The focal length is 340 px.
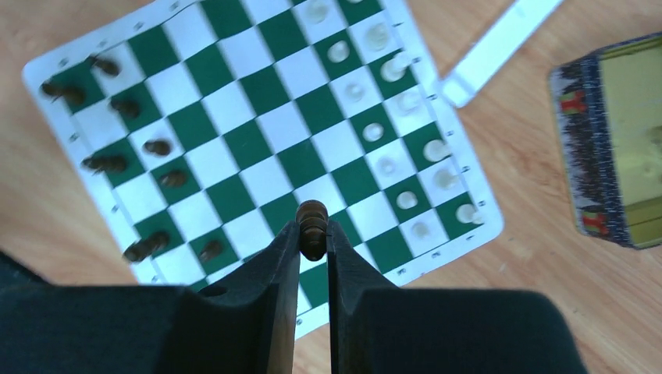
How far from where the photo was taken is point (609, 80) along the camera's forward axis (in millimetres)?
314

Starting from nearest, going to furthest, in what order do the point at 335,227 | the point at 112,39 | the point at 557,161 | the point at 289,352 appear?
the point at 289,352 < the point at 335,227 < the point at 112,39 < the point at 557,161

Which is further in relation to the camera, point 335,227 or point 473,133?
point 473,133

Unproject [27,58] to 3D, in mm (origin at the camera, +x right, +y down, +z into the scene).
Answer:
(-264, -111, 294)

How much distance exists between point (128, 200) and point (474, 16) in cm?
36.1

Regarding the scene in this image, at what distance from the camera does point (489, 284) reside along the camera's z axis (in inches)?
13.01

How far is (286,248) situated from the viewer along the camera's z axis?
10.6 centimetres

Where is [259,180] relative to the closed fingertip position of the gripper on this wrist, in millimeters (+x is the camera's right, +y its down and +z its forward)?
(-57, -24, 161)

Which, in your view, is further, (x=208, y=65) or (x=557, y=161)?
(x=557, y=161)

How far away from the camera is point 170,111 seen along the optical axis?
0.989 ft

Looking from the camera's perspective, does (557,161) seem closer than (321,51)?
No

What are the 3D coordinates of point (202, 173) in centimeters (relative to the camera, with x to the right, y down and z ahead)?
(-11.5, -1.1, 30.7)

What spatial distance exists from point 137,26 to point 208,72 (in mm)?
73

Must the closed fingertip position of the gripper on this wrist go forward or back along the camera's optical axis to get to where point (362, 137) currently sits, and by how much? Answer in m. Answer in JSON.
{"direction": "forward", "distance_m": 0.162}

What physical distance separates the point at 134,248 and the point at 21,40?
0.208 m

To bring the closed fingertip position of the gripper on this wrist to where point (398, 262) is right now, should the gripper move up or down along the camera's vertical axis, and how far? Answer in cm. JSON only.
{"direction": "down", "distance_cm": 5.5}

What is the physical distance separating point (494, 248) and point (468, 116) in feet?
0.430

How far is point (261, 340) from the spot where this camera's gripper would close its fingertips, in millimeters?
92

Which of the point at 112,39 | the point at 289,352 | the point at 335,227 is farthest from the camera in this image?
the point at 112,39

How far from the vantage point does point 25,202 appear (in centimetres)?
30.3

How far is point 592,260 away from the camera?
0.333 metres

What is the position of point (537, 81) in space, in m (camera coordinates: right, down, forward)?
(0.199, -0.099, 0.316)

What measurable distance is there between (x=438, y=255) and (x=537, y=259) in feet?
0.334

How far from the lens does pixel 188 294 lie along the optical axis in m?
0.036

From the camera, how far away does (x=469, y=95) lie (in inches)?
11.30

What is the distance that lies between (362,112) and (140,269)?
25.4 cm

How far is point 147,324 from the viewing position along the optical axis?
0.103 feet
